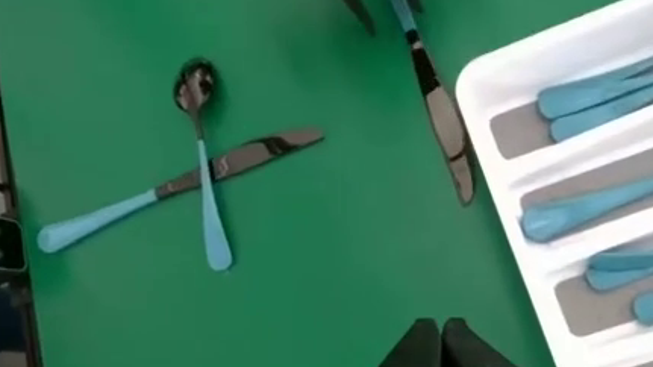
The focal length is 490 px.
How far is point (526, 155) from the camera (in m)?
0.313
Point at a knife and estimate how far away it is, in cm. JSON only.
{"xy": [259, 150], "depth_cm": 35.1}
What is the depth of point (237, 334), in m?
0.332
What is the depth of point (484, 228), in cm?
31.1
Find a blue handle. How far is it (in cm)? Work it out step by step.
Position in the image: (61, 234)
Endpoints: (38, 245), (150, 189)
Size in the image = √((150 − 38)² + (245 − 189)²) = 125 px
Real size ≈ 9.9 cm
Distance from the camera = focal length × real size ÷ size in the image = 490 × 9.9 ÷ 125 = 38.8 cm
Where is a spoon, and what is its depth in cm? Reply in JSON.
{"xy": [196, 76], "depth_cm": 36.7}
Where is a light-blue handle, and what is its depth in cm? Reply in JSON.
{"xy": [556, 217], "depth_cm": 29.5}
